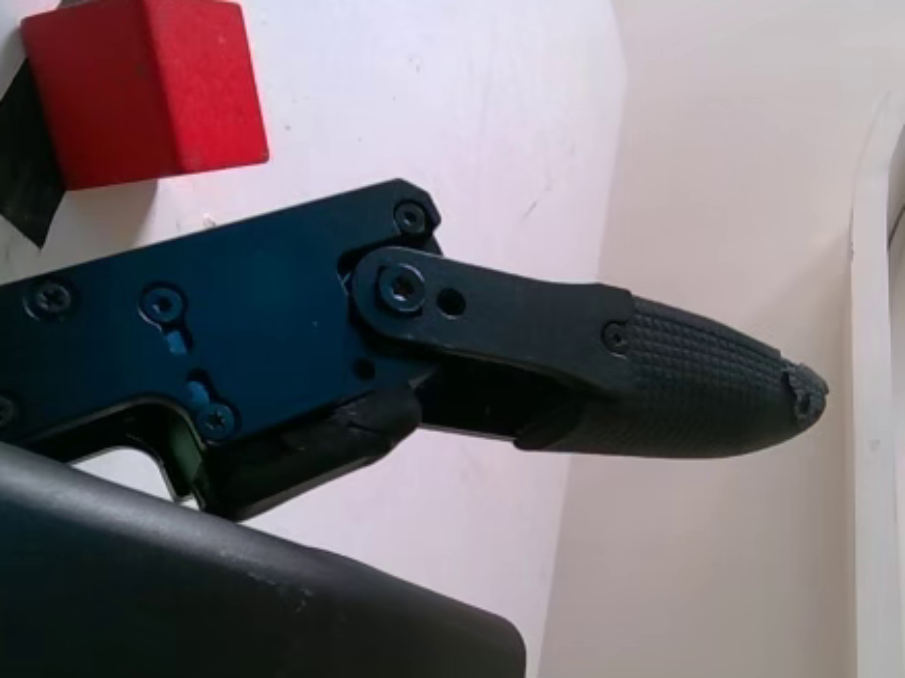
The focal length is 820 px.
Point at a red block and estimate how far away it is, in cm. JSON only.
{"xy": [143, 71], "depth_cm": 21.4}
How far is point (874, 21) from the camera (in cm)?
67.0
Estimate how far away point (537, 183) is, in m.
0.574
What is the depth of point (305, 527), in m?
0.342
